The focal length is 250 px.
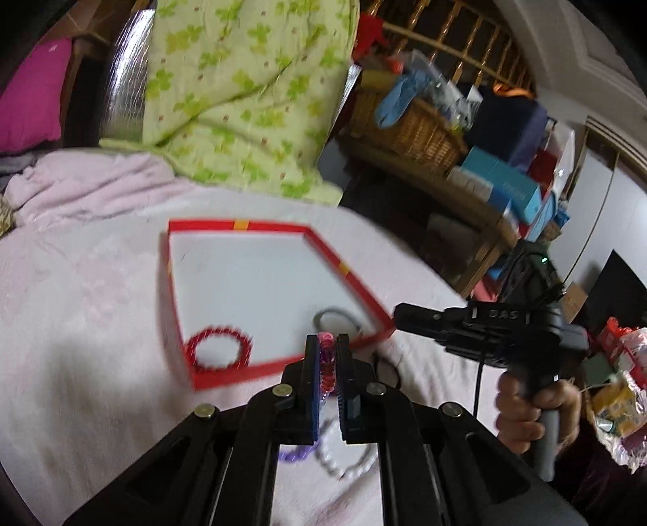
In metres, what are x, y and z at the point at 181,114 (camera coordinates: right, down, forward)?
(-0.456, -0.527, 0.574)

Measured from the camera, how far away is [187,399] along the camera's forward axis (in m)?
0.172

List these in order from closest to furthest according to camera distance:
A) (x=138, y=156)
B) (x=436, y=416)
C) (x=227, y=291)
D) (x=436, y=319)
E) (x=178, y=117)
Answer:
(x=436, y=416) < (x=436, y=319) < (x=227, y=291) < (x=138, y=156) < (x=178, y=117)

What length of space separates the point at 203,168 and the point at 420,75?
74.3 cm

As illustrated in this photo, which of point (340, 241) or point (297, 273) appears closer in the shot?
point (297, 273)

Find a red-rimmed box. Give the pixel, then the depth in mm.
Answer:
(279,228), 446 mm

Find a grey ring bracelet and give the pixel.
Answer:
(337, 317)

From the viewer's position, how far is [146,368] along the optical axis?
6.83 inches

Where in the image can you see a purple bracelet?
(297, 452)

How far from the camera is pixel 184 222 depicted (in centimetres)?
33.7

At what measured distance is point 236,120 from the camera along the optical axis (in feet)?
2.230

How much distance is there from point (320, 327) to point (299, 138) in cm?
80.1

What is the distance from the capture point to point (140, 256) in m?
0.275

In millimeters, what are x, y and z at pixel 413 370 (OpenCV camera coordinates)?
(122, 125, 305)

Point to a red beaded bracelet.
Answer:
(220, 349)

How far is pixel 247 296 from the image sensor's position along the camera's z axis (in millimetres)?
297

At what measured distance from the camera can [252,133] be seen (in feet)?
2.330

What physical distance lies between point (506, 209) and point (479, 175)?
6.66 inches

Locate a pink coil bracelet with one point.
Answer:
[326, 360]

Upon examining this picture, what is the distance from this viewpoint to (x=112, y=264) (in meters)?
0.240

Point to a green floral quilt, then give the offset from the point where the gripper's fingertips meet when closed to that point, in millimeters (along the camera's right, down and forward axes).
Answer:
[243, 101], offset (-287, -669, 562)

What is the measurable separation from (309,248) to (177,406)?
1.162ft

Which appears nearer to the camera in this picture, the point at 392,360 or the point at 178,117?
the point at 392,360
